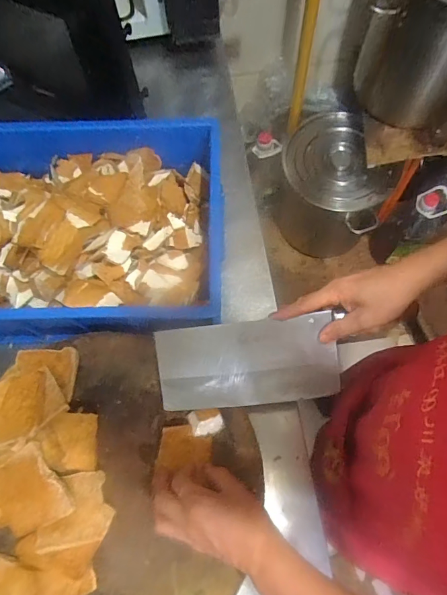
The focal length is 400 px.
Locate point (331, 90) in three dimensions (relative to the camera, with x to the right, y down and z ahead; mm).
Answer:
(338, -638, 1310)

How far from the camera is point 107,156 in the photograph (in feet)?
2.10

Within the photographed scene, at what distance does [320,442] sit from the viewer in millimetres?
684

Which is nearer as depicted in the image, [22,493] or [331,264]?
[22,493]

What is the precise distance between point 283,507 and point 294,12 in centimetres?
122.1

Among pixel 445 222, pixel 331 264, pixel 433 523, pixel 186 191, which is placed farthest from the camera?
pixel 331 264

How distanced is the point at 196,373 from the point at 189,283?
0.14 meters

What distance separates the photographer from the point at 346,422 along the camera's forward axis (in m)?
0.60

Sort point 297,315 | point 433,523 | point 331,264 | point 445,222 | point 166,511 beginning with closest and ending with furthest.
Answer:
point 433,523 → point 166,511 → point 297,315 → point 445,222 → point 331,264

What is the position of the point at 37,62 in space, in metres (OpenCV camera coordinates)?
(-0.311, -0.388, 0.709)

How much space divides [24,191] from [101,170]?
11.7cm

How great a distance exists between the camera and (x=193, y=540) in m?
0.42

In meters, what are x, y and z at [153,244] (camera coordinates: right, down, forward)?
(-0.097, -0.069, 0.561)

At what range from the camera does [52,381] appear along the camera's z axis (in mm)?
505

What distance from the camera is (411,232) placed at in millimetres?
1294

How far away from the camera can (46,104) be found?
31.16 inches

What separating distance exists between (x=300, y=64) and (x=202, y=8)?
1.842ft

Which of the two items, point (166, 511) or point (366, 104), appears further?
point (366, 104)

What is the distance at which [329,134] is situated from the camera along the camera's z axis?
130.6 cm

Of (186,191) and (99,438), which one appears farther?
(186,191)

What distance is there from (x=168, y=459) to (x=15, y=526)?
19.6cm

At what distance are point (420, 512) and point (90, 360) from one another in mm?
438

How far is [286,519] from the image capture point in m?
0.53
